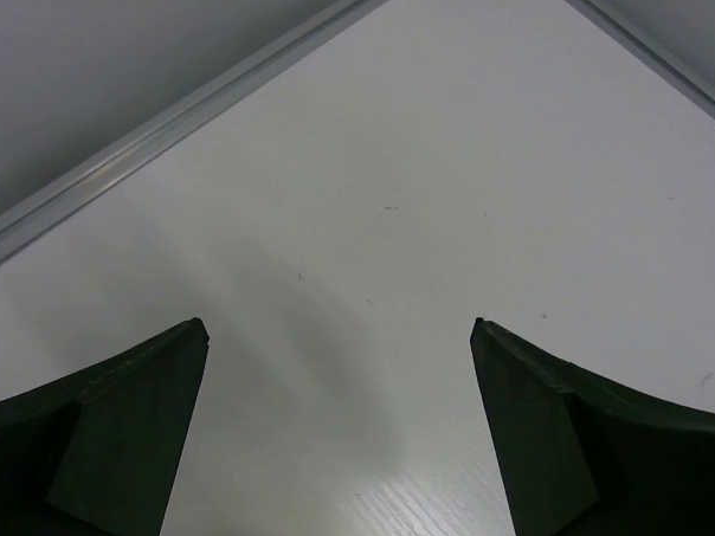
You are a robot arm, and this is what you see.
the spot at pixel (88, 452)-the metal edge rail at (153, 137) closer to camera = spot at pixel (88, 452)
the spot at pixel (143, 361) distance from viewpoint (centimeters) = 10.8
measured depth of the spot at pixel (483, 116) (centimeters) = 33.0
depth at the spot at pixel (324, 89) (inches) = 12.8
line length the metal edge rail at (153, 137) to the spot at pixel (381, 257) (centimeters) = 17.8
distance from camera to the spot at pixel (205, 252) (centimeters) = 27.7
